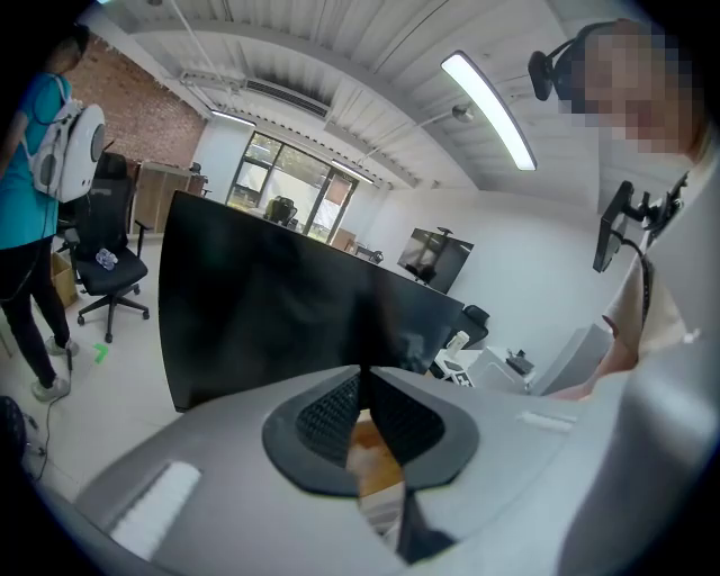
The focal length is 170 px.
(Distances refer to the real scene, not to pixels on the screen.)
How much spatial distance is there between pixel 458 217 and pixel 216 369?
313.9 centimetres

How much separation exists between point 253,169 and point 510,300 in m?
6.274

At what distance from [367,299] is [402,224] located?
3.789m

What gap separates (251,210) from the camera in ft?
11.792

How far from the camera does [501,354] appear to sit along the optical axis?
0.787m

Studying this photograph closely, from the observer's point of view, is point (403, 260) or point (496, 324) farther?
point (403, 260)

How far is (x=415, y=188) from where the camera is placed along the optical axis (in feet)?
11.806

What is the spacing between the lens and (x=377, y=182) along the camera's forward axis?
15.228ft

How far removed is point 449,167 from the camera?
233.9 centimetres

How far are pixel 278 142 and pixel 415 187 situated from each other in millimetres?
4001

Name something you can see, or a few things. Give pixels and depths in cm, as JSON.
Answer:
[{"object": "monitor", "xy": [281, 304], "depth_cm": 22.0}]

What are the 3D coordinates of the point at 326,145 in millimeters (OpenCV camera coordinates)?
(-963, -3719, 3738)

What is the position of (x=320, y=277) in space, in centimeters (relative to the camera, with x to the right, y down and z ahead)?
(-6.0, -1.0, 23.4)

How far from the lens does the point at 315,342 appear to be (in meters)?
0.261

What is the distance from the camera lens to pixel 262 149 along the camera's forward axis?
3.585 meters

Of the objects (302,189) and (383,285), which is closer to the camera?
(383,285)

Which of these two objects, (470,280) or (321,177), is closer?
(470,280)

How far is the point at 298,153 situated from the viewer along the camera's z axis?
3.961m
